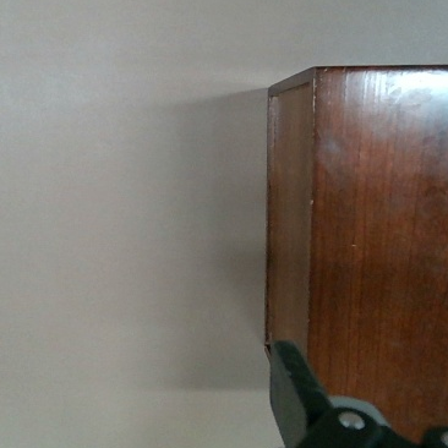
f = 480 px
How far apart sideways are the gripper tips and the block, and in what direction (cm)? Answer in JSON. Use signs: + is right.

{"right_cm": 22.4}

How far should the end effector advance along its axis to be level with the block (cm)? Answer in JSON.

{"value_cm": 24.2}

